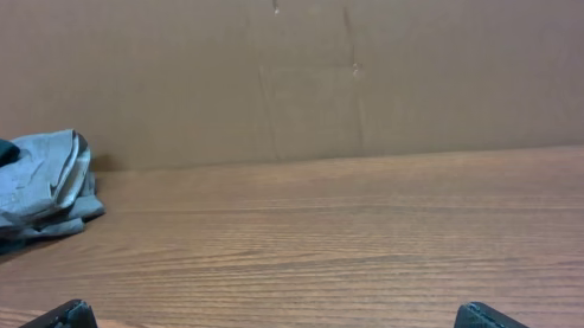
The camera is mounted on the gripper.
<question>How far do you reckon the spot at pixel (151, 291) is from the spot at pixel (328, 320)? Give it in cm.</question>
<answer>roughly 19.8 cm</answer>
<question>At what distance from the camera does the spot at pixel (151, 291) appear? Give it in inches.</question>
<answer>roughly 15.9 in</answer>
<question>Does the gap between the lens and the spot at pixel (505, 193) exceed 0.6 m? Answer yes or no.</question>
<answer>no</answer>
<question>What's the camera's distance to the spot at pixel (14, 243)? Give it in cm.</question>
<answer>roughly 53.3 cm</answer>
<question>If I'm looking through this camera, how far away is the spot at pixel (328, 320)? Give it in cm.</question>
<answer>roughly 33.0 cm</answer>
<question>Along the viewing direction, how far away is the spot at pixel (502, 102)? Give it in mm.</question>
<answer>roughly 562 mm</answer>
